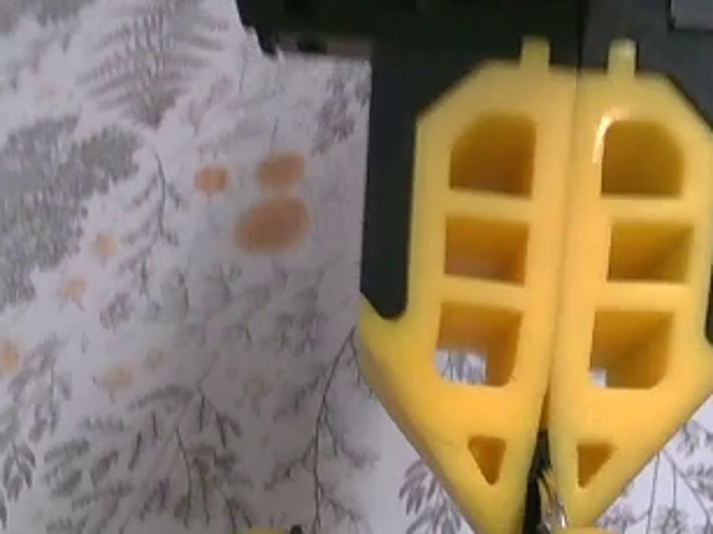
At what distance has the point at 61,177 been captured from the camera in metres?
0.529

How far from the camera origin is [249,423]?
39.2cm

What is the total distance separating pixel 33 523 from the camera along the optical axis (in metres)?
0.383

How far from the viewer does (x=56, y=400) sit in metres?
0.422

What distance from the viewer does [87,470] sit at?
394 mm

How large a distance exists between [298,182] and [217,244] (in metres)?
0.055

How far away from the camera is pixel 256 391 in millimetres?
402

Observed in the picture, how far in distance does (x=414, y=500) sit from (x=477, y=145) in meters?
0.258

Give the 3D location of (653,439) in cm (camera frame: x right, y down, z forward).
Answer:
(3.8, 2.2, 11.4)

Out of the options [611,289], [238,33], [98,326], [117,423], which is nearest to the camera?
[611,289]

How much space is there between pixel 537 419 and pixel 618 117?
40mm

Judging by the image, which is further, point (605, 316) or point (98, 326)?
point (98, 326)

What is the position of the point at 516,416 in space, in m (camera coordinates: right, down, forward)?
(0.020, 0.019, 0.114)

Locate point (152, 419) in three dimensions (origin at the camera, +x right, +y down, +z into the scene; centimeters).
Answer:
(-8.9, 6.7, 40.5)

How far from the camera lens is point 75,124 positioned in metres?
0.560

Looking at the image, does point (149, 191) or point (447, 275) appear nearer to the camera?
point (447, 275)

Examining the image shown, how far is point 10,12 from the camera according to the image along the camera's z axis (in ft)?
2.189

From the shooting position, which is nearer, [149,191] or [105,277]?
[105,277]

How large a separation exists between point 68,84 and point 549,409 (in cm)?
53.7

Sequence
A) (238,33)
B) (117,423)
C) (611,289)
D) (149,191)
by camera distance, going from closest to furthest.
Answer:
(611,289) → (117,423) → (149,191) → (238,33)

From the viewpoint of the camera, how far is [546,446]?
0.114 m

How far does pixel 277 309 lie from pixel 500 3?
12.74 inches
